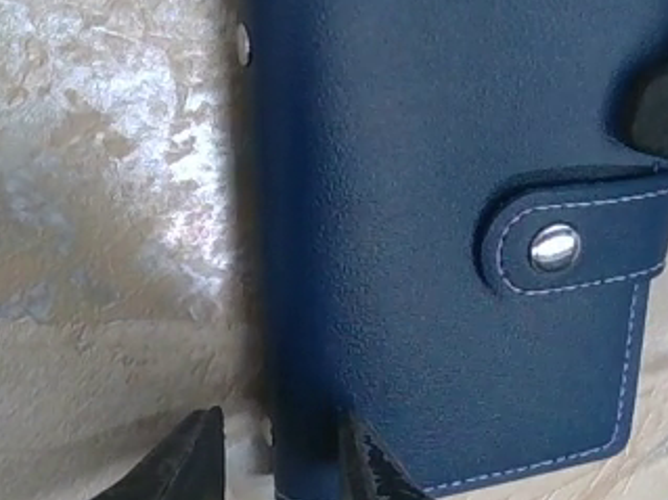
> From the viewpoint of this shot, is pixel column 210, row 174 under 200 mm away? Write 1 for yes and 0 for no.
1
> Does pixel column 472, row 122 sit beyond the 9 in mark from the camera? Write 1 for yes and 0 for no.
0
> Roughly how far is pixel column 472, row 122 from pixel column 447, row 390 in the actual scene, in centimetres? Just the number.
5.0
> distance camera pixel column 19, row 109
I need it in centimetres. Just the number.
12.2
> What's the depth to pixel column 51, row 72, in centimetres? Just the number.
12.3
